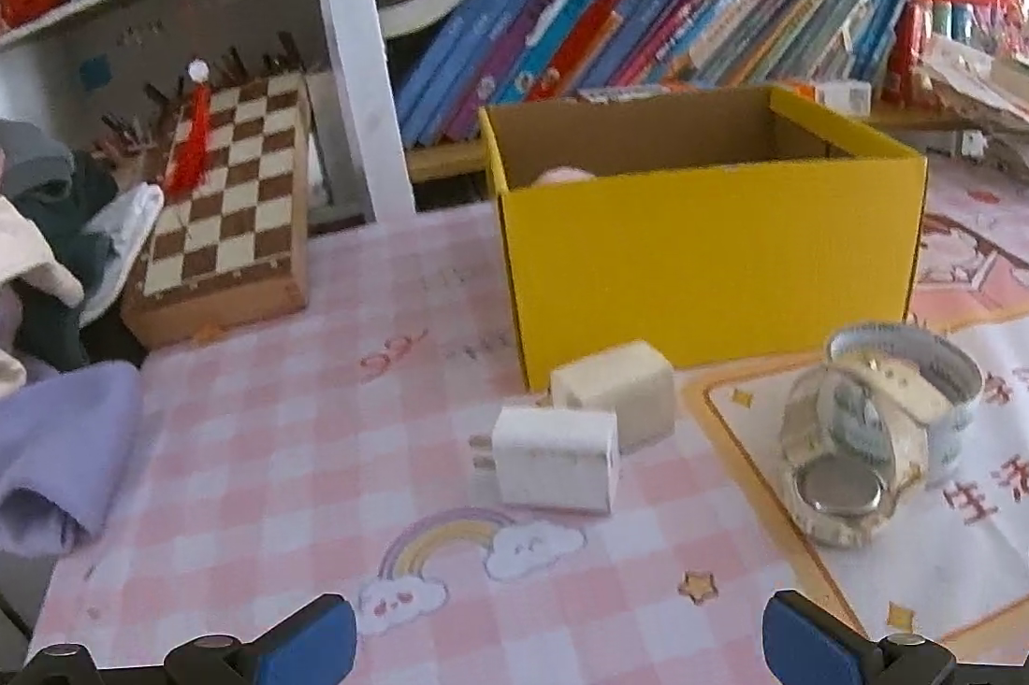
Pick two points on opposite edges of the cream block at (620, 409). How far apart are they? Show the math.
True size ≈ 4.9 cm
Edge pixels: (601, 353), (634, 449)
Size in pixels = √((634 − 601)² + (449 − 353)²) = 102 px
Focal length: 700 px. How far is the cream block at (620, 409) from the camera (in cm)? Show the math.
Depth = focal length × true size ÷ size in pixels = 700 × 4.9 ÷ 102 = 33.6 cm
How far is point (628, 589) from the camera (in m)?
0.275
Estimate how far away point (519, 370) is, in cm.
40.2
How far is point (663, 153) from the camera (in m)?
0.509
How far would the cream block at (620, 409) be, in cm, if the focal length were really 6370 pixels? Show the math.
Depth = focal length × true size ÷ size in pixels = 6370 × 4.9 ÷ 102 = 306.0 cm
